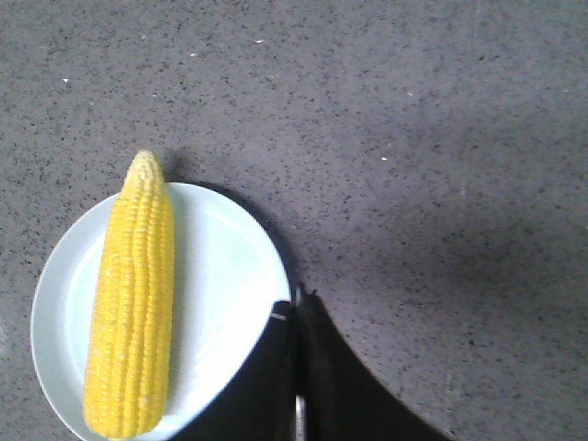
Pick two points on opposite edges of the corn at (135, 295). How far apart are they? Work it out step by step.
Physical size ≈ 4.6 cm
Edges: (97, 292), (172, 298)
Size in pixels = √((172 − 97)² + (298 − 292)²) = 75 px
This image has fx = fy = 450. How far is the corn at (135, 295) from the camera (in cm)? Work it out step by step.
Distance from the camera = focal length × physical size / size in pixels = 450 × 4.6 / 75 = 27.6 cm
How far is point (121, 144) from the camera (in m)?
0.35
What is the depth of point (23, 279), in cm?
34.4
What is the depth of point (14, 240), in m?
0.35
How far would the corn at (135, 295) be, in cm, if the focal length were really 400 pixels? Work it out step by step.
Distance from the camera = focal length × physical size / size in pixels = 400 × 4.6 / 75 = 24.5 cm
